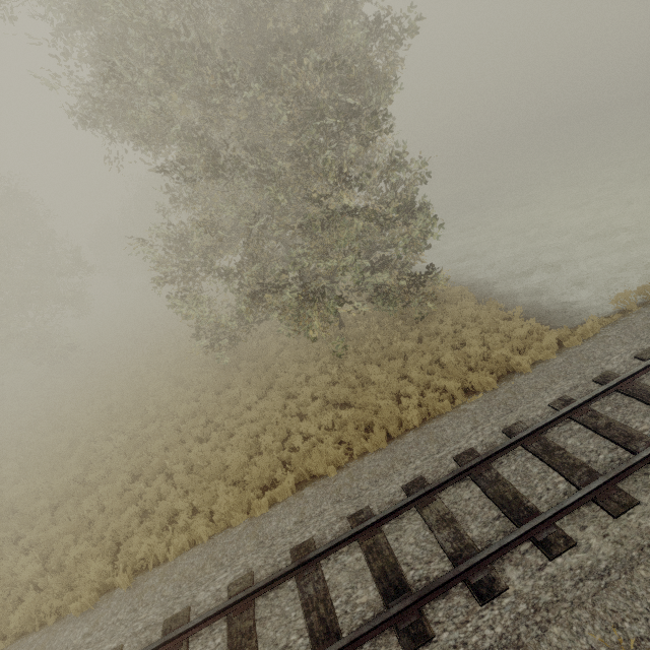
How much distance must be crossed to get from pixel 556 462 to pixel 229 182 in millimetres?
10897

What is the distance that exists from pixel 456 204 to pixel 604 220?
58.6 ft

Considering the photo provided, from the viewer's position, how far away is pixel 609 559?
17.1 feet

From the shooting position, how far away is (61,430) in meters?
17.9

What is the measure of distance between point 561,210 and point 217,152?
2489 centimetres

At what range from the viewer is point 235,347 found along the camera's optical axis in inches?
683

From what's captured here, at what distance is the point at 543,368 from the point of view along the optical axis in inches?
374

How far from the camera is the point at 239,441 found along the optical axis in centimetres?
1162

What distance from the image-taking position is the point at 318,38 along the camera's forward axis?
390 inches

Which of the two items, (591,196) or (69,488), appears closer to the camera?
(69,488)

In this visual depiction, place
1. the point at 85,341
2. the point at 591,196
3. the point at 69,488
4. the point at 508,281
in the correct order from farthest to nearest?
the point at 85,341
the point at 591,196
the point at 508,281
the point at 69,488

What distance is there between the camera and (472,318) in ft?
44.8

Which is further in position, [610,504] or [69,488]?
[69,488]

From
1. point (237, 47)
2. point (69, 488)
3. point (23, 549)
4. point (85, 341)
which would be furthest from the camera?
point (85, 341)

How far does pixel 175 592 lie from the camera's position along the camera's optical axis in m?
7.23

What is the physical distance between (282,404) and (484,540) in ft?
26.5

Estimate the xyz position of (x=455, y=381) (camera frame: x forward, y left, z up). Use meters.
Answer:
(10.41, -4.18, -1.80)

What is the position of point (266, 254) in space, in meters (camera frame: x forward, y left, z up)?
(12.32, 2.21, 2.68)

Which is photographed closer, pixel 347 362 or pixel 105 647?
pixel 105 647

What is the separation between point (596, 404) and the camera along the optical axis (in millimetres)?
7645
